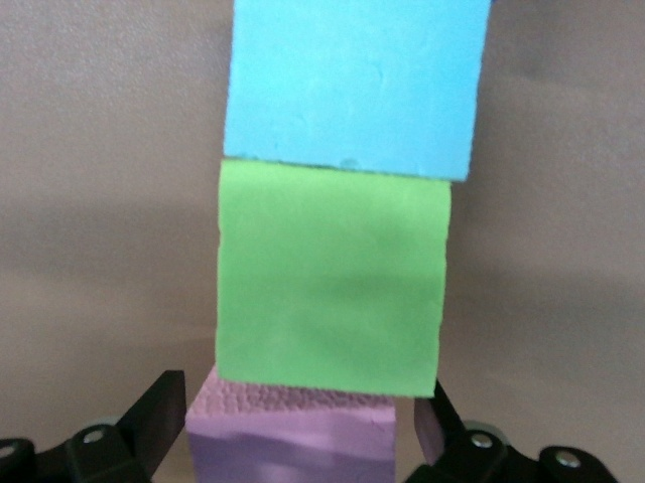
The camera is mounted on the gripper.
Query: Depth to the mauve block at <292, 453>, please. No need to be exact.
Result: The mauve block at <292, 453> sits about 11 centimetres away.
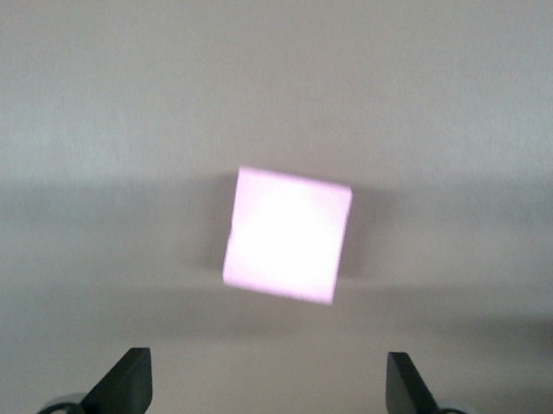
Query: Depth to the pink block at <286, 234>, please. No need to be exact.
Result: The pink block at <286, 234> sits about 21 centimetres away.
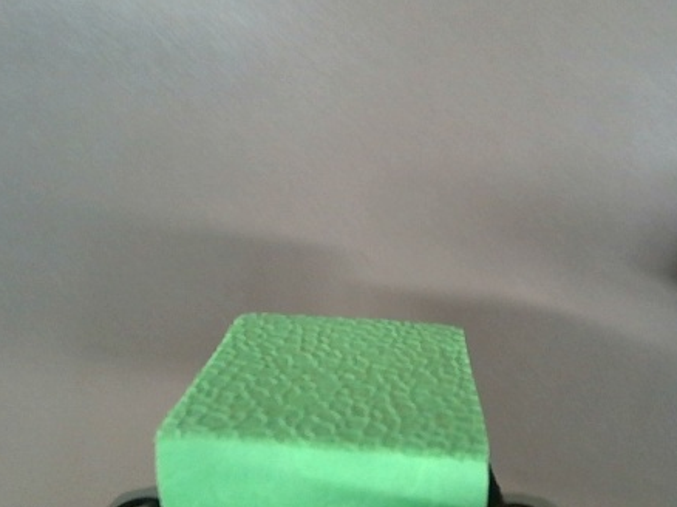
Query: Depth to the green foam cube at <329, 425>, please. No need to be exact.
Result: The green foam cube at <329, 425> sits about 11 centimetres away.
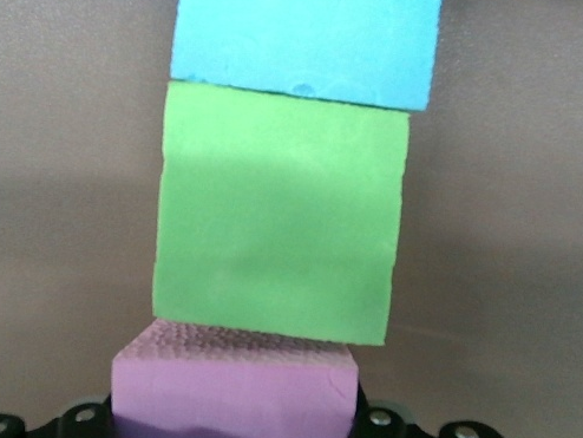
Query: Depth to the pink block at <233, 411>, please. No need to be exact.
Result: The pink block at <233, 411> sits about 11 centimetres away.
